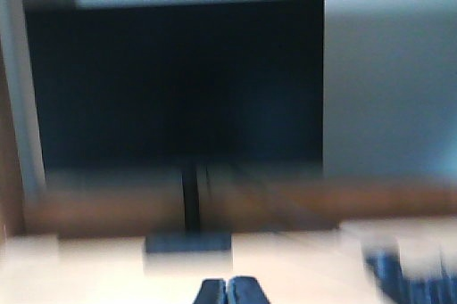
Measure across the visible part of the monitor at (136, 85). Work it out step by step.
True size ≈ 54.4 cm
Edges: (35, 87), (322, 84)
Size in pixels = √((322 - 35)² + (87 - 84)²) = 287 px
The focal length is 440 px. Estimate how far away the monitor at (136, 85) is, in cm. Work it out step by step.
Distance = focal length · true size / size in pixels = 440 · 54.4 / 287 = 83.4 cm
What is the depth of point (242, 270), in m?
0.78
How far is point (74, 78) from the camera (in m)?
0.83
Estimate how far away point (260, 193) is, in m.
1.04
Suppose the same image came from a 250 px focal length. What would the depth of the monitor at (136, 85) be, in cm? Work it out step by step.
Distance = focal length · true size / size in pixels = 250 · 54.4 / 287 = 47.4 cm
